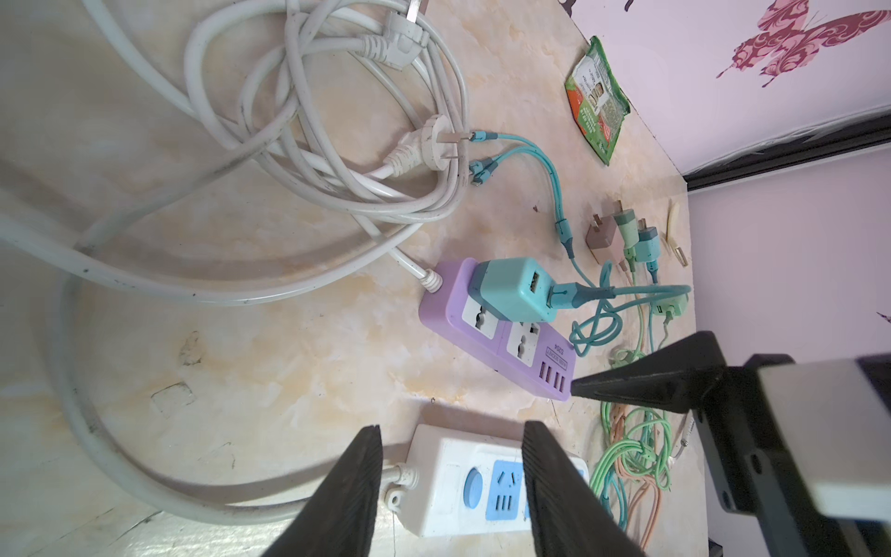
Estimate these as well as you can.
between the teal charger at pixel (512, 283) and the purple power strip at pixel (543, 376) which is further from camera purple power strip
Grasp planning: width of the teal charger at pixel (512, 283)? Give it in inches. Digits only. 2
